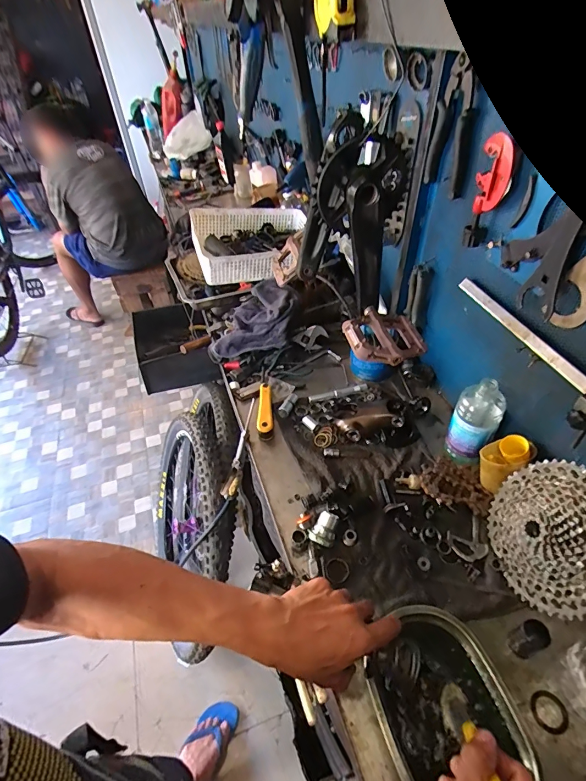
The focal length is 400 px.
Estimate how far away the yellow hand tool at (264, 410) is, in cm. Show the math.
Edges: (265, 383), (265, 437)
Physical size parallel to the image plane ≈ 11.3 cm
Size in pixels = 437 − 383 = 54 px
Depth = focal length × physical size ÷ size in pixels = 400 × 11.3 ÷ 54 = 83.7 cm
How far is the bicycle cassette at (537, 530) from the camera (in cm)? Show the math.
Edges: (549, 461), (549, 616)
Physical size parallel to the image plane ≈ 20.8 cm
Size in pixels = 616 − 461 = 155 px
Depth = focal length × physical size ÷ size in pixels = 400 × 20.8 ÷ 155 = 53.7 cm
